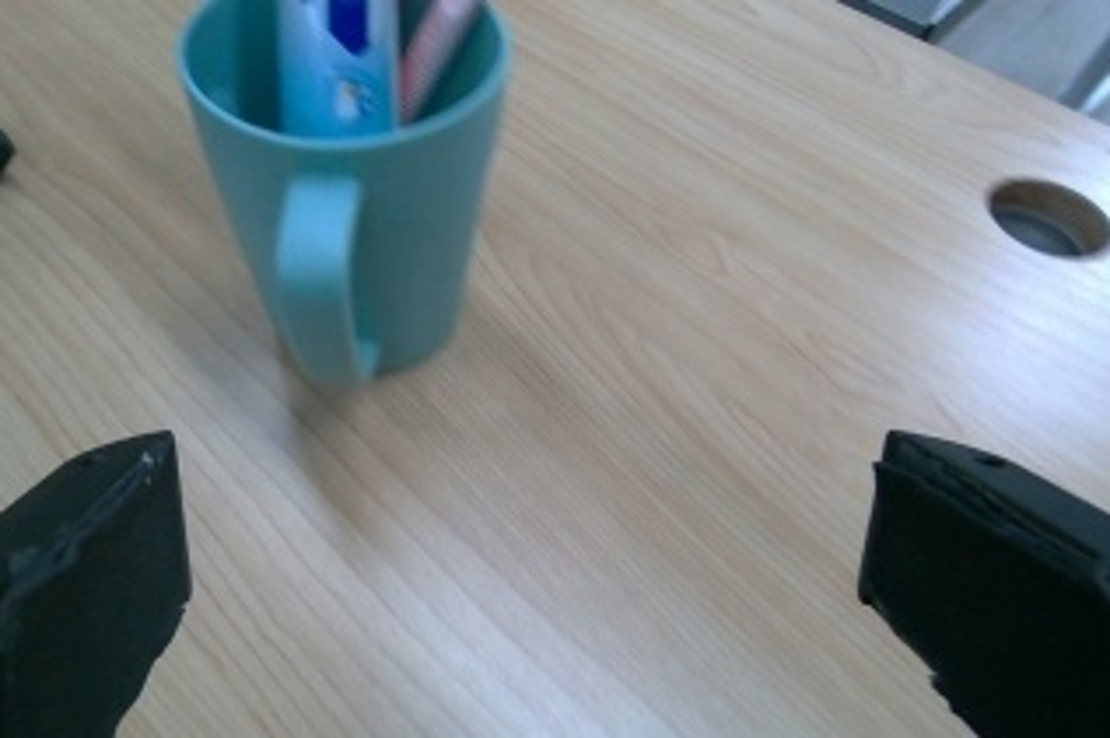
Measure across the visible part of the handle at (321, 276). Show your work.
Actual size: about 5.4 cm
Edges: (311, 175), (333, 384)
Size in pixels = sqrt((333 - 311)^2 + (384 - 175)^2) = 210 px
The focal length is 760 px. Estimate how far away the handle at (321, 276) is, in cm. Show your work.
Depth = focal length * actual size / size in pixels = 760 * 5.4 / 210 = 19.5 cm
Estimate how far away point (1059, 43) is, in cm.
148.0
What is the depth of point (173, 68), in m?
0.359
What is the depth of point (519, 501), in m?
0.238
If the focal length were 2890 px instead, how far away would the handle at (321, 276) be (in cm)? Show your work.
Depth = focal length * actual size / size in pixels = 2890 * 5.4 / 210 = 74.3 cm
